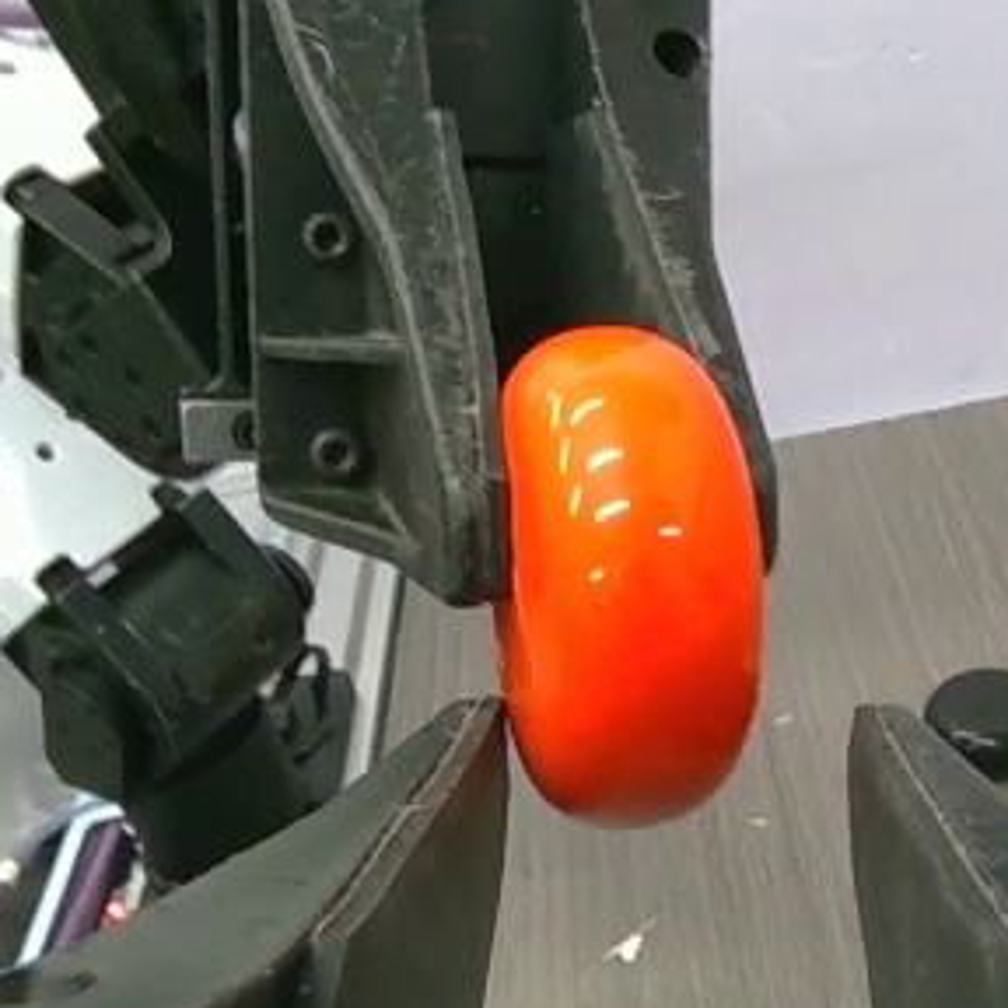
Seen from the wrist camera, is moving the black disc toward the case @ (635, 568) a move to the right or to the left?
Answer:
left
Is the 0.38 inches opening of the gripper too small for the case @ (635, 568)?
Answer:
yes
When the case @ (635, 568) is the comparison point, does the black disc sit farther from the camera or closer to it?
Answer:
farther
